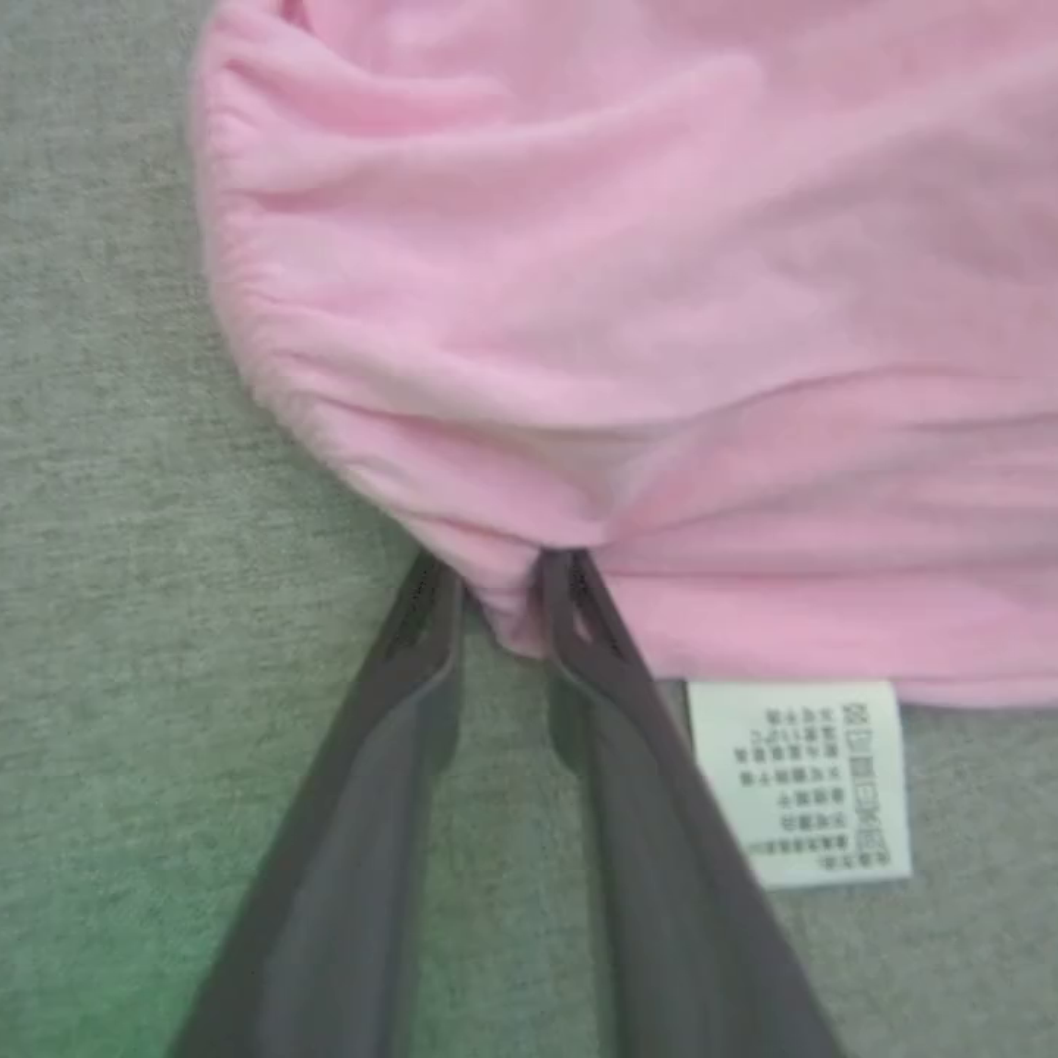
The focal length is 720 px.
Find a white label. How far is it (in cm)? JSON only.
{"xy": [803, 779], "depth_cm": 9.4}
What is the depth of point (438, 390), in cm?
8.8
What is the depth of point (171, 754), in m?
0.088
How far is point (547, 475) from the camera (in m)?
0.094
